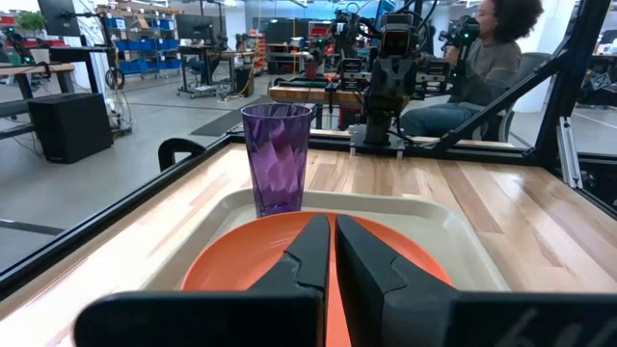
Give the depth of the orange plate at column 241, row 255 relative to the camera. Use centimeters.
32.9 centimeters
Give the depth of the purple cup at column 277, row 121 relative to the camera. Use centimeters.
35.9 centimeters
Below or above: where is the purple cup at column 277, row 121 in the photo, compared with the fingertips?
Above
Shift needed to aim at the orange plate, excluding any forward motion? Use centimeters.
Left by 8.4 centimeters, down by 13.6 centimeters
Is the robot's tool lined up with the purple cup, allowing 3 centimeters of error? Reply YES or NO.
NO
